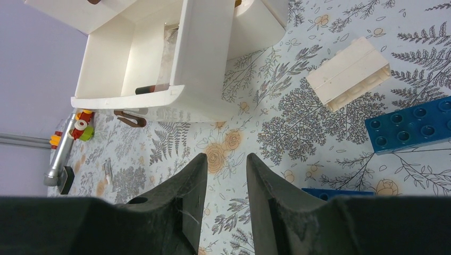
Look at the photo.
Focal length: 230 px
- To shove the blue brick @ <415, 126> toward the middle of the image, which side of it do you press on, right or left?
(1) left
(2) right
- 2
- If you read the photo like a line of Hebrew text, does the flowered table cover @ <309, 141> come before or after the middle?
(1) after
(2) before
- 2
